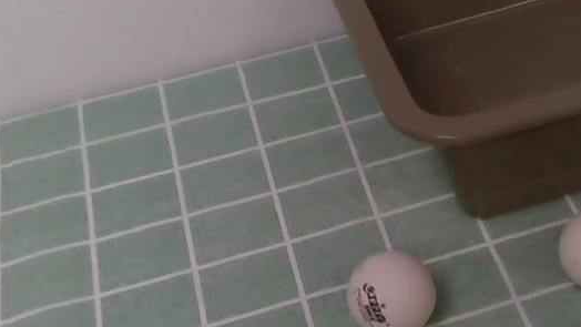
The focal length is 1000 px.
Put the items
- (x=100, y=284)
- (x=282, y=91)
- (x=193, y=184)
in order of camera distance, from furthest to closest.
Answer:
(x=282, y=91) > (x=193, y=184) > (x=100, y=284)

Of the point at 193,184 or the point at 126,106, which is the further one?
the point at 126,106

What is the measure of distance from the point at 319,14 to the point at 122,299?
0.227 meters

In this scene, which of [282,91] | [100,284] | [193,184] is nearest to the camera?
[100,284]

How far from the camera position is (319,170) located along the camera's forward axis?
551mm

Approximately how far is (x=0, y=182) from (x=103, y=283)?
11.0 cm

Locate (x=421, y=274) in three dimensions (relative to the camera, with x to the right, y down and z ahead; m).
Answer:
(0.058, 0.049, 0.440)

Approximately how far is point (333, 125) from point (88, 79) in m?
0.157

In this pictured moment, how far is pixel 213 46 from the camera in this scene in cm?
63.7

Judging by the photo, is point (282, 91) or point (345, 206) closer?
point (345, 206)

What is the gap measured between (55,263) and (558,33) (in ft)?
1.029

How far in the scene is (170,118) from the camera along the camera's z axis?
23.96 inches

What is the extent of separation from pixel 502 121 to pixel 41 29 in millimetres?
303

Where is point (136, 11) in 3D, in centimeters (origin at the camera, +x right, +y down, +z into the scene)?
(-8.7, -8.7, 61.2)

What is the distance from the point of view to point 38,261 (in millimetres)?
541

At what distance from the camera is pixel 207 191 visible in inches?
21.93

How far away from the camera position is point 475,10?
24.40 inches

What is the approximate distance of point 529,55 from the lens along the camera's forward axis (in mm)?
585

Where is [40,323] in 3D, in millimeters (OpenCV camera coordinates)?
(-119, 78, 509)

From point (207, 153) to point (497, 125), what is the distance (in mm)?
211

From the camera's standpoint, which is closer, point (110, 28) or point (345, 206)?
point (345, 206)

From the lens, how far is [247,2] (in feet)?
2.040

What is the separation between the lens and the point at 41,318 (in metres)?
0.511
